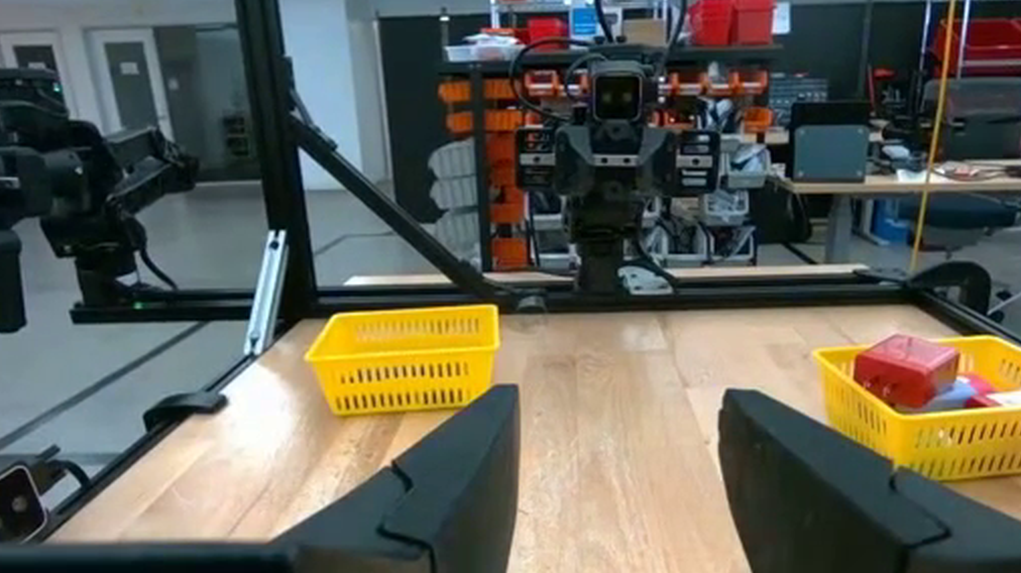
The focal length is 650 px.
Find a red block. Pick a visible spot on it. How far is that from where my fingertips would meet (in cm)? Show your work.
Where the fingertips would meet: at (618, 409), depth ≈ 10.9 cm
Red block: at (906, 368), depth ≈ 41.5 cm
Ahead = object depth − fingertip depth = 41.5 − 10.9 = 30.6 cm
Right of the fingertips ≈ 21.5 cm
Down from the fingertips ≈ 2.6 cm
Distance = √(ahead² + right² + down²) = √(30.6² + 21.5² + 2.6²) = 37.5 cm
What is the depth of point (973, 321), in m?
0.645
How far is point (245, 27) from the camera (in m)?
0.675
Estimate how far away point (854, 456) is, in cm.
7.6
